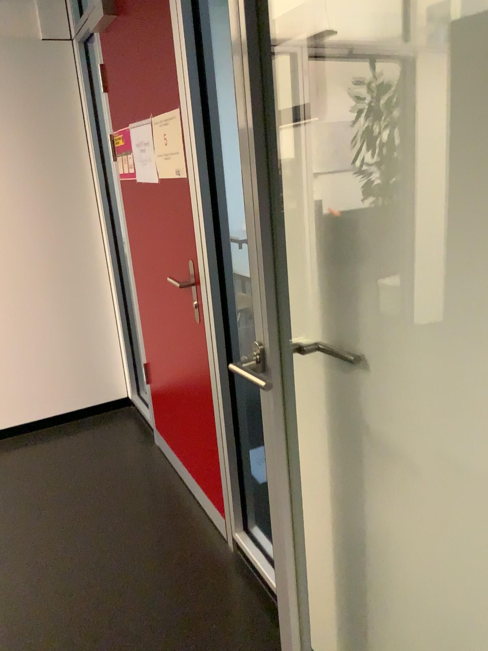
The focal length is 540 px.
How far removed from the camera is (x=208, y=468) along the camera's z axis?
86.4 inches

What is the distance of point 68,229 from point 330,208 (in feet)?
7.65

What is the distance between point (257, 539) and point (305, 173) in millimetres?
1377

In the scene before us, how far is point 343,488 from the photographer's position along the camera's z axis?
1250 mm

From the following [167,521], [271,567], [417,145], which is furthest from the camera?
[167,521]

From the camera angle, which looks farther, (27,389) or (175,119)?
(27,389)

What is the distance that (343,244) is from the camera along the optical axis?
3.52ft

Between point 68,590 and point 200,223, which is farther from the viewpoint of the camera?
point 68,590

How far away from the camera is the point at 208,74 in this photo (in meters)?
1.65

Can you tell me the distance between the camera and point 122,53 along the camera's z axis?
7.02 ft

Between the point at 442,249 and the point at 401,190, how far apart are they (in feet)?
0.40

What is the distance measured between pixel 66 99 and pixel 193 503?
220cm

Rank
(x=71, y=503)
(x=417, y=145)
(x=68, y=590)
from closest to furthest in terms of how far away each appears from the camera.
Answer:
(x=417, y=145) < (x=68, y=590) < (x=71, y=503)

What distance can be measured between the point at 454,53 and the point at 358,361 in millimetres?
577

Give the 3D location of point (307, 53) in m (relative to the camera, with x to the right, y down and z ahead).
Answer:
(0.12, -0.51, 1.04)

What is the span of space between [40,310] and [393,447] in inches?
99.3

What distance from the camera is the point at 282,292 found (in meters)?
1.05

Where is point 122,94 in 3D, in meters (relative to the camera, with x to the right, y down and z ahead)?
(-0.49, -0.91, 2.21)

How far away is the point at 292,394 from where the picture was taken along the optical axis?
1130 millimetres

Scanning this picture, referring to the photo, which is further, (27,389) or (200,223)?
(27,389)

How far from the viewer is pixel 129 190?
2.42m

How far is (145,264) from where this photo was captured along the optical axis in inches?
95.1

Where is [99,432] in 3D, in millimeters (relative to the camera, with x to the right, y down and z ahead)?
(-844, 668, 3176)
